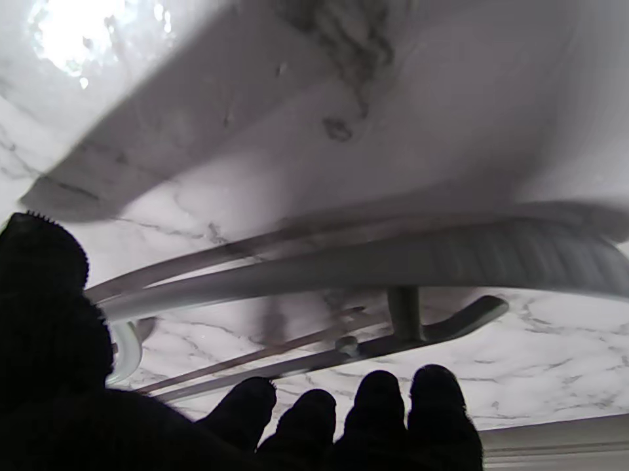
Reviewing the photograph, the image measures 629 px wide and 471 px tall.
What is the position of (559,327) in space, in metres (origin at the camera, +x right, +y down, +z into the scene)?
(0.117, 0.045, 0.183)

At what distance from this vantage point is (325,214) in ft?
0.355

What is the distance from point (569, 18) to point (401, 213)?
55mm

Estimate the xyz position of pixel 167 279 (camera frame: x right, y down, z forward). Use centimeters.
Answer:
(-5.6, 1.6, 12.9)

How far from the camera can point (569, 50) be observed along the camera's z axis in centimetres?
7.7

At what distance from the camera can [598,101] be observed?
0.087m

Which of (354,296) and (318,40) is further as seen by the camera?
(354,296)

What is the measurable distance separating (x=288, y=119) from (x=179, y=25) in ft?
0.094

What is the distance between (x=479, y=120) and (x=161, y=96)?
0.235 ft

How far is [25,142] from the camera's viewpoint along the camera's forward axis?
0.080m

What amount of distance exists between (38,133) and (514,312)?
187mm

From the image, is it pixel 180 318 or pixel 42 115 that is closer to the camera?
pixel 42 115

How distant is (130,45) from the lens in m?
0.067

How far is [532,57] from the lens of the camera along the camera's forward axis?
0.077m

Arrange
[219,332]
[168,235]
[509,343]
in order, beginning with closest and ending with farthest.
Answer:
[168,235], [219,332], [509,343]

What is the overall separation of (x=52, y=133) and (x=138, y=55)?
31 millimetres

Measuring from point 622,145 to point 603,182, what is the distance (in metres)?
0.013

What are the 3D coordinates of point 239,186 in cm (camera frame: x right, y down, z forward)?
(-2.1, -1.3, 9.7)

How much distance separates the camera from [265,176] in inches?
3.74

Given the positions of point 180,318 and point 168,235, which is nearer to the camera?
point 168,235

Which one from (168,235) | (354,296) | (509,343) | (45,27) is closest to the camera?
(45,27)

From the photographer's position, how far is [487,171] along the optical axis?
0.330 ft

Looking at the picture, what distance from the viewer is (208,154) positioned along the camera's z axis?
8.8cm
